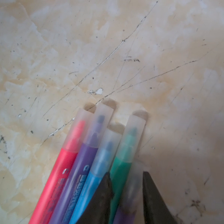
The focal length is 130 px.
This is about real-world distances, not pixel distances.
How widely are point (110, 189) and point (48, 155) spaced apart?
0.234 feet

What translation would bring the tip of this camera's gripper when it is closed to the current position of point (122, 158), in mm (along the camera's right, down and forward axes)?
(-3, -13, 12)

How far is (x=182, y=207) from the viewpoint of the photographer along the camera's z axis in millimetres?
98

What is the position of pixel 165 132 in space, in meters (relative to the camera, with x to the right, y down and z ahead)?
(0.049, 0.017, 0.110)

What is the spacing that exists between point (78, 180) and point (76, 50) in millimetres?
122

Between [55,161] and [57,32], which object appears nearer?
[55,161]

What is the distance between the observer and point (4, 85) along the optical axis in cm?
15.6

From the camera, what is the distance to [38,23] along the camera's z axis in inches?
6.34

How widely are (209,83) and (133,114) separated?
0.076 metres

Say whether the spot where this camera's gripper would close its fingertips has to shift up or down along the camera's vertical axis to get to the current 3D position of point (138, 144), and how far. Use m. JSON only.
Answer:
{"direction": "up", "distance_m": 0.022}

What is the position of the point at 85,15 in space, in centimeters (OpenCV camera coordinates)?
(-3.0, -10.4, 14.9)

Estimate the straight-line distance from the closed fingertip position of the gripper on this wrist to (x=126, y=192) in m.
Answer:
0.017

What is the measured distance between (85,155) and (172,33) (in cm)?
14.1

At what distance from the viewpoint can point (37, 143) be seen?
13.6 cm

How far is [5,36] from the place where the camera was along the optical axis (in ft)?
0.551

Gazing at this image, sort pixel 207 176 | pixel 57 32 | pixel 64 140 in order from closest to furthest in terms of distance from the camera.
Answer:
pixel 207 176 < pixel 64 140 < pixel 57 32

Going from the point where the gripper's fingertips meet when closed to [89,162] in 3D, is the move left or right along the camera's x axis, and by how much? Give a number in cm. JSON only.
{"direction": "left", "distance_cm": 3.1}

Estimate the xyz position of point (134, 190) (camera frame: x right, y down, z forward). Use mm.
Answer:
(19, 61, 105)

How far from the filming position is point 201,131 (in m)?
0.103

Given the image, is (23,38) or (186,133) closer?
(186,133)

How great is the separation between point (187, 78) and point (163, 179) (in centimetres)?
8.9

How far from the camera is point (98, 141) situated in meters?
0.114

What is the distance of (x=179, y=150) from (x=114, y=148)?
57 millimetres

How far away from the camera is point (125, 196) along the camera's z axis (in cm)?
10.4

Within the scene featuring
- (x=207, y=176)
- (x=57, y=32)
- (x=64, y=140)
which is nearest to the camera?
(x=207, y=176)

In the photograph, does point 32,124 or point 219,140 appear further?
point 32,124

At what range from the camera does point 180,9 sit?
4.87 inches
